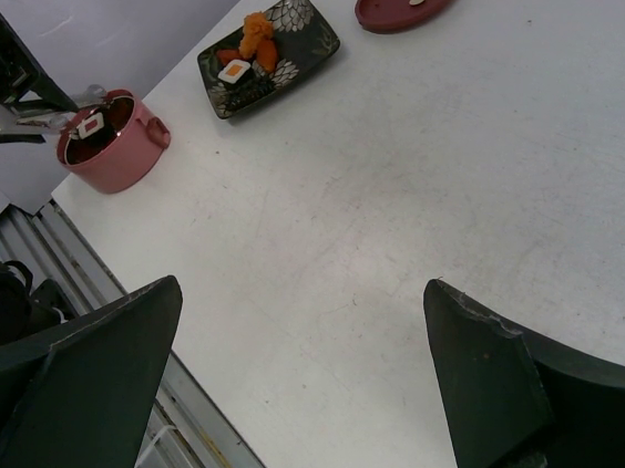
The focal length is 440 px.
Seen from the camera, point 444,110 lies at a depth of 0.472 meters.
Point 516,78 lies at roughly 0.455 meters from the camera.
Taking point 472,352 as the reference, point 289,149 is farther away by 0.433 meters.
Between point 168,76 and point 581,74, the object deeper in the scene is point 168,76.
Seen from the camera, point 75,152 lies at a depth of 0.636 meters.
The segment joining point 472,352 and point 75,152 has a length of 0.672 meters.
